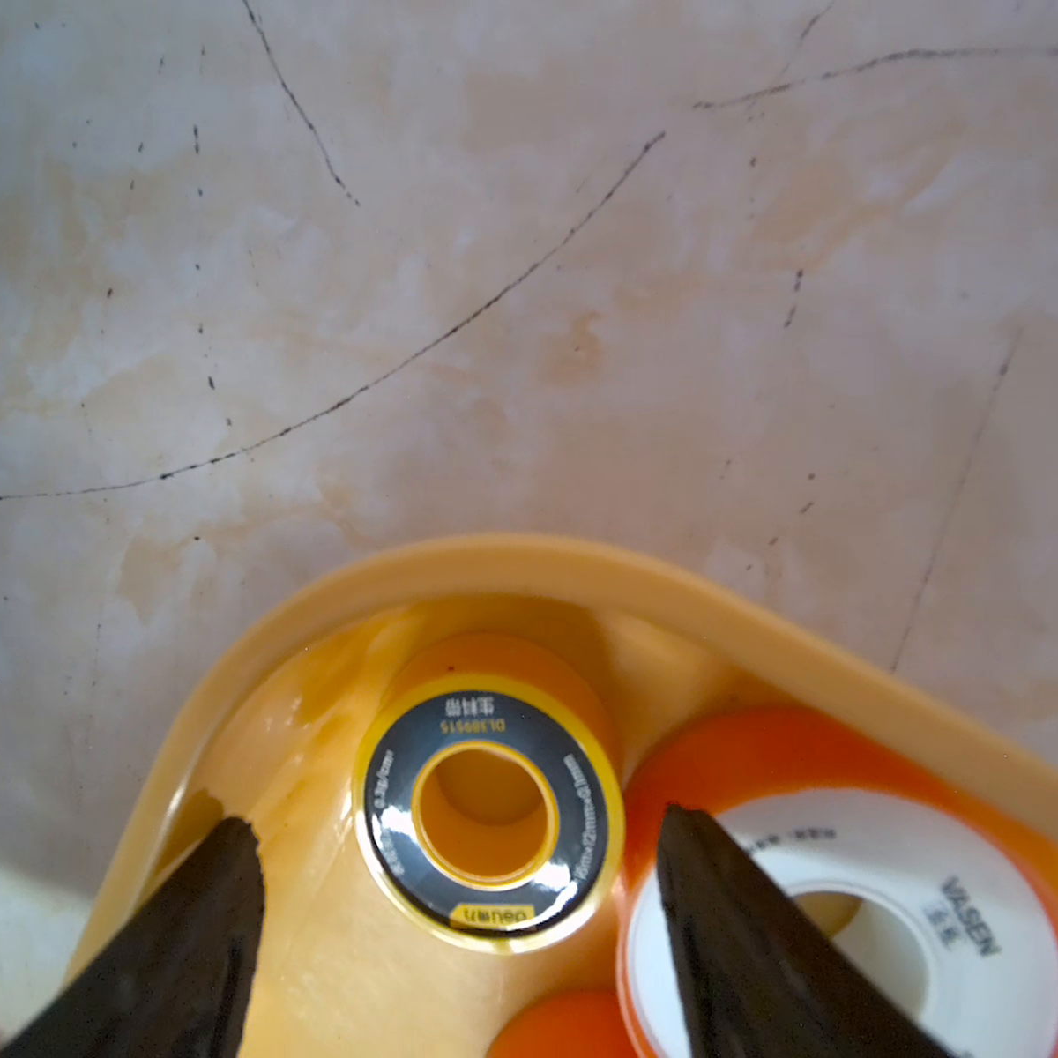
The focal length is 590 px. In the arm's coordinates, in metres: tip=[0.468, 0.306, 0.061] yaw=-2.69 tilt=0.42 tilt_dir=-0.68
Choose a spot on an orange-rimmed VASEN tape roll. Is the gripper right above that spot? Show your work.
Orange-rimmed VASEN tape roll: pixel (907, 868)
Spot straight below the gripper: (492, 762)
Error right in the picture ≈ 0.072 m
Error up in the picture ≈ -0.005 m
Picture right, in the arm's axes = (cos(yaw), sin(yaw)) = (cos(-2.69), sin(-2.69)) = (-0.900, -0.436)
Picture up, in the arm's axes = (-sin(yaw), cos(yaw)) = (0.436, -0.900)
Move = error right · picture right + error up · picture up = 0.072 · (-0.900, -0.436) + (-0.005) · (0.436, -0.900) = (-0.067, -0.027) m
Target = tip + move = (0.468, 0.306) + (-0.067, -0.027) = (0.401, 0.279) m
Length of the move = √((-0.067)² + (-0.027)²) = 0.072 m
Lined up (within 0.02 m)? 0.072 ≥ 0.02, so no
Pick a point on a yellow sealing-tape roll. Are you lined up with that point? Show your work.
Yellow sealing-tape roll: pixel (484, 780)
Spot straight below the gripper: (492, 762)
Error right in the picture ≈ -0.001 m
Error up in the picture ≈ -0.005 m
Picture right, in the arm's axes = (cos(yaw), sin(yaw)) = (cos(-2.69), sin(-2.69)) = (-0.900, -0.436)
Picture up, in the arm's axes = (-sin(yaw), cos(yaw)) = (0.436, -0.900)
Move = error right · picture right + error up · picture up = -0.001 · (-0.900, -0.436) + (-0.005) · (0.436, -0.900) = (-0.001, 0.005) m
Target = tip + move = (0.468, 0.306) + (-0.001, 0.005) = (0.467, 0.311) m
Length of the move = √((-0.001)² + 0.005²) = 0.005 m
Lined up (within 0.02 m)? 0.005 < 0.02, so yes
